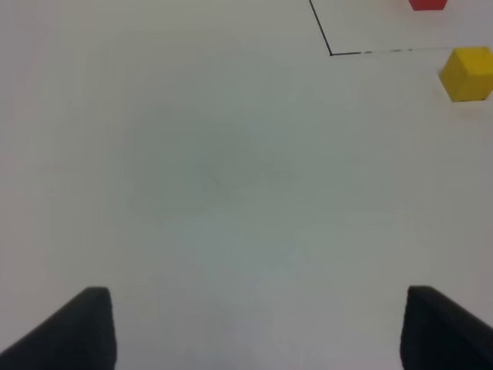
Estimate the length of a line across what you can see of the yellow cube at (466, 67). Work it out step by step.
Real size ≈ 5.3 cm
Edge pixels: (466, 48), (466, 100)
Apparent size = 100 - 48 = 52 px
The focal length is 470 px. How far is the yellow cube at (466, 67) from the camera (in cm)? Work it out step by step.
Depth = focal length × real size / apparent size = 470 × 5.3 / 52 = 47.9 cm
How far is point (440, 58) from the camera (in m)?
0.531
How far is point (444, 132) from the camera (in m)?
0.466
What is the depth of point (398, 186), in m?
0.424
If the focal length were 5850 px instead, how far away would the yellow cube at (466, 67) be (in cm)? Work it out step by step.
Depth = focal length × real size / apparent size = 5850 × 5.3 / 52 = 596.2 cm
